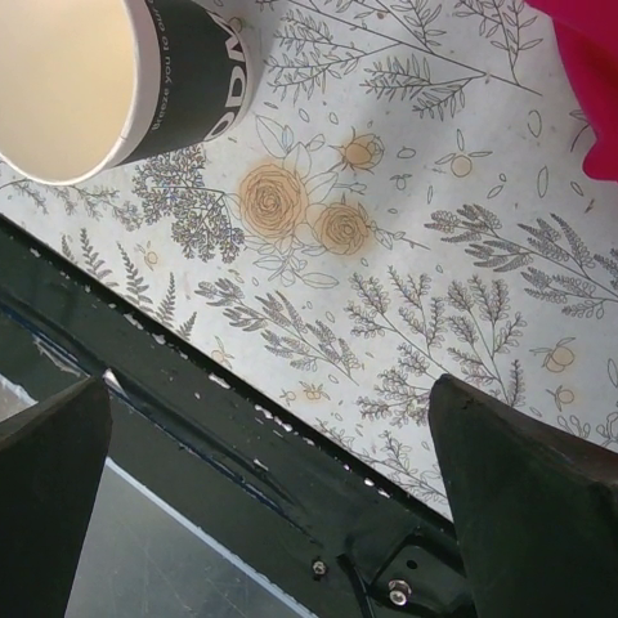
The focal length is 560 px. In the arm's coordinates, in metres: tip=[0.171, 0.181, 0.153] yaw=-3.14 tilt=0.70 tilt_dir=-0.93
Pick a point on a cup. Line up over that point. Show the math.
Cup: at (104, 80)
Where the gripper would land: (408, 263)
Offset right in the image ≈ -0.088 m
Offset up in the image ≈ 0.081 m
Image right, in the arm's axes = (cos(yaw), sin(yaw)) = (cos(-3.14), sin(-3.14)) = (-1.000, -0.002)
Image up, in the arm's axes = (-sin(yaw), cos(yaw)) = (0.002, -1.000)
Move = offset right * image right + offset up * image up = -0.088 * (-1.000, -0.002) + 0.081 * (0.002, -1.000) = (0.088, -0.081) m
New position = tip + move = (0.171, 0.181) + (0.088, -0.081) = (0.259, 0.100) m
Distance to move = sqrt(0.088^2 + (-0.081)^2) = 0.120 m
Lined up to begin with (within 0.02 m)? 0.120 >= 0.02, so no
